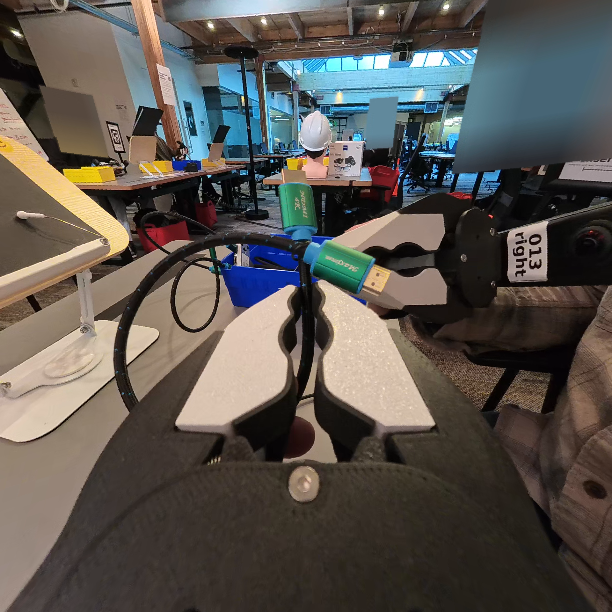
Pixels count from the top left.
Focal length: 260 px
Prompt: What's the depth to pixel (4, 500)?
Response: 25.8 centimetres, roughly.

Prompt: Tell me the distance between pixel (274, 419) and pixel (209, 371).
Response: 2.5 centimetres

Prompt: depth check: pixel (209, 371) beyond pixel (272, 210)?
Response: no

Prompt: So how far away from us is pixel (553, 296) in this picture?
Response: That's 28.1 centimetres.

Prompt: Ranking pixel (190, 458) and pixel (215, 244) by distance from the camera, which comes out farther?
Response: Looks like pixel (215, 244).

